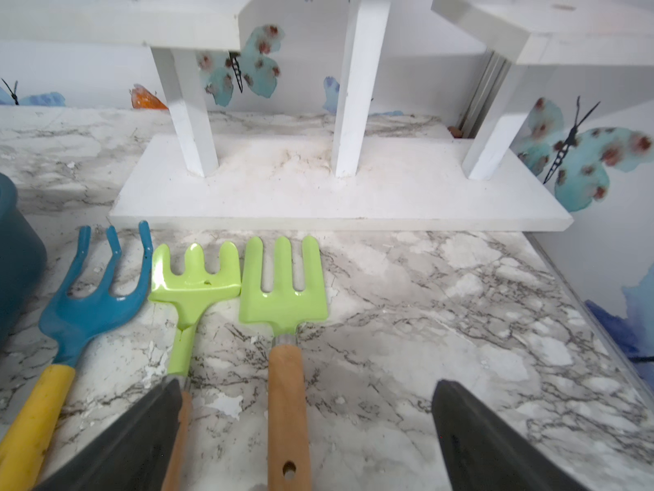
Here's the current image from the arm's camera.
1. If you want to line up with the hand rake at <285, 307>, is it a left or a right move?
Left.
2. What's the along-axis gap between the gripper tips and the hand rake at <285, 307>, in m?
About 0.112m.
